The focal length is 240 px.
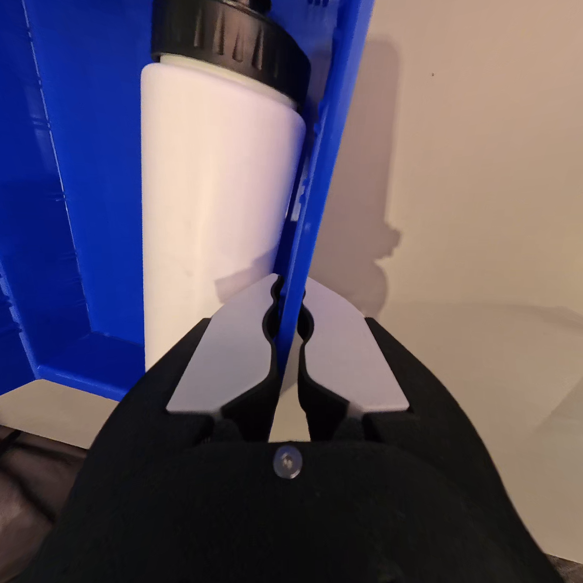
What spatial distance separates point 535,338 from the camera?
6.94 inches

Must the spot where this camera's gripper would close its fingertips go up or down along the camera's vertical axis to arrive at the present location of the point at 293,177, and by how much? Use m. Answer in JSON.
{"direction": "up", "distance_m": 0.052}

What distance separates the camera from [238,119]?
9.4 cm

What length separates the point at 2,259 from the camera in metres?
0.167

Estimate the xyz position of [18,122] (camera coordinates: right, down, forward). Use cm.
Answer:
(-17.4, -10.7, 15.6)

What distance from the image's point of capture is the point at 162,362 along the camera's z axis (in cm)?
7.7

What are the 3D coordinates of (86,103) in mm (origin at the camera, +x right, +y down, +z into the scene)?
(-133, -123, 159)

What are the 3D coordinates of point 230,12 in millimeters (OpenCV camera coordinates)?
(-21, -94, 82)

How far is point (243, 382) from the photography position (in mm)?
71

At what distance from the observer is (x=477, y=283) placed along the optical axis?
0.550 feet

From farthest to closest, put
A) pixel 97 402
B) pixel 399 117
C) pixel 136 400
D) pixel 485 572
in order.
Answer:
pixel 97 402, pixel 399 117, pixel 136 400, pixel 485 572

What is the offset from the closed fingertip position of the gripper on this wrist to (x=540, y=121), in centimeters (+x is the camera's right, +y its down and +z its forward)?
(13.3, -8.3, -1.7)

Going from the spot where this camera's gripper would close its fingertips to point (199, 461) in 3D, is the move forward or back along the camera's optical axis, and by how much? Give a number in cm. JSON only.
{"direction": "back", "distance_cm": 9.5}

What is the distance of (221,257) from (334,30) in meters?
0.097

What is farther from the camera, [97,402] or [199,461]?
[97,402]

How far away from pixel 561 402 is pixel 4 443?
739 millimetres

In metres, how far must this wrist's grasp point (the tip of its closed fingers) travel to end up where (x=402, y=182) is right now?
0.093

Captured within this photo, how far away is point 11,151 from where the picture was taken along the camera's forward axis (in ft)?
0.513

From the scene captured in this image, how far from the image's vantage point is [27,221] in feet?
0.570

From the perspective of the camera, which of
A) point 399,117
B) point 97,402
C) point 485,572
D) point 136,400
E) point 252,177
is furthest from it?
point 97,402

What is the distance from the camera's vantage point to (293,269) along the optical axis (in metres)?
0.094

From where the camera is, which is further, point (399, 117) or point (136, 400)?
point (399, 117)

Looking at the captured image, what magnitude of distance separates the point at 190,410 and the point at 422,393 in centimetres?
6.3

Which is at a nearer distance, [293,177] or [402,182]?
[293,177]

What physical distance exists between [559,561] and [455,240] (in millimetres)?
2550

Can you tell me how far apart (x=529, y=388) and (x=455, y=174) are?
0.179 metres
